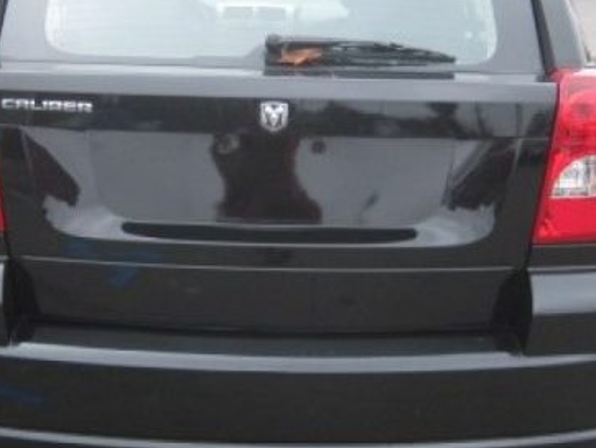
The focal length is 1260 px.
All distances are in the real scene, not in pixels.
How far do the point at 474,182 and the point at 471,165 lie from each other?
4cm

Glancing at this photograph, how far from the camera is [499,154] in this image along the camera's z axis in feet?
9.56

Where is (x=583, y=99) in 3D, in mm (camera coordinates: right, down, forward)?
(666, -290, 2954)

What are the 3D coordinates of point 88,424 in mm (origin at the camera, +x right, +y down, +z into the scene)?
(-476, 453, 2870)

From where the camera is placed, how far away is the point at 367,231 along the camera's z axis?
2904mm

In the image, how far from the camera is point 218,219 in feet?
9.45

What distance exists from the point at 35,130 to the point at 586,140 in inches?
50.3

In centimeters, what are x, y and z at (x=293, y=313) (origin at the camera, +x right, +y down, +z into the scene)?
(-1, 21, 291)

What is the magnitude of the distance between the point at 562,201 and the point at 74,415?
4.03 ft

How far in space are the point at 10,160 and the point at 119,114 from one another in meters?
0.28

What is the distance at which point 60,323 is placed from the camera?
2.94m

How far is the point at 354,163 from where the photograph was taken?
287 centimetres

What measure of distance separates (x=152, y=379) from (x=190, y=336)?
5.6 inches

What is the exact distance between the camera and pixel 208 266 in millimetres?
2879

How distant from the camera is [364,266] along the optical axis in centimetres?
290

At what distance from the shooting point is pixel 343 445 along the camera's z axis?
2.88 meters

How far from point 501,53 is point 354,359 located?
2.67 feet

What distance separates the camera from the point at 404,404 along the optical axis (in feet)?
9.43
